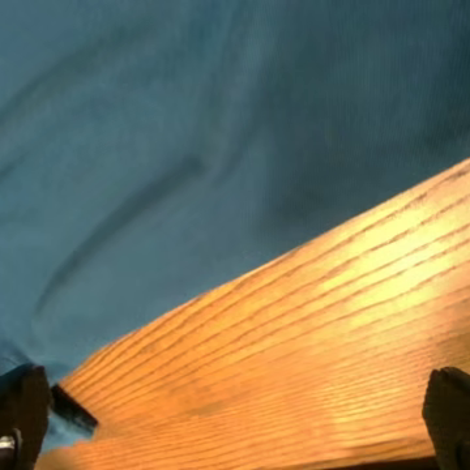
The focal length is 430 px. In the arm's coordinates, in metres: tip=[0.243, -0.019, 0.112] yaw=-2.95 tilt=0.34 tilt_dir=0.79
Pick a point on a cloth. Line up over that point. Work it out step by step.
Cloth: at (90, 150)
Spot straight below the gripper: (315, 161)
Gap right in the image ≈ -0.118 m
Gap up in the image ≈ -0.012 m, ignoring height (the point only appears above the landing spot because of the viewpoint)
Image right, in the arm's axes = (cos(yaw), sin(yaw)) = (cos(-2.95), sin(-2.95)) = (-0.982, -0.190)
Image up, in the arm's axes = (-sin(yaw), cos(yaw)) = (0.190, -0.982)
Move = gap right * image right + gap up * image up = -0.118 * (-0.982, -0.190) + (-0.012) * (0.190, -0.982) = (0.114, 0.034) m
Target = tip + move = (0.243, -0.019) + (0.114, 0.034) = (0.357, 0.015) m
Distance to move = sqrt(0.114^2 + 0.034^2) = 0.119 m
Lined up before the move (within 0.02 m)? 0.119 >= 0.02, so no
